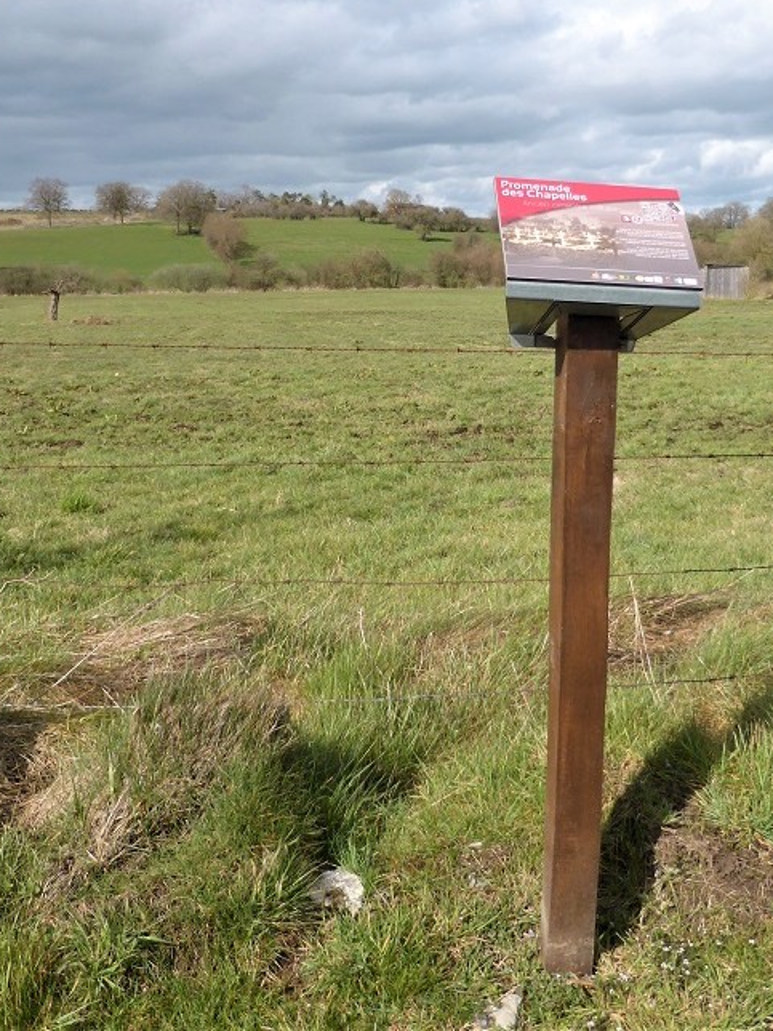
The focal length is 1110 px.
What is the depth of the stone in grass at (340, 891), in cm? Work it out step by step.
Endpoints: (310, 888), (364, 903)
Actual span ≈ 16.2 cm
Span in the image = sqrt((364 - 310)^2 + (903 - 888)^2) = 56 px
Distance from the camera = focal length * actual span / span in the image = 1110 * 16.2 / 56 = 321.1 cm
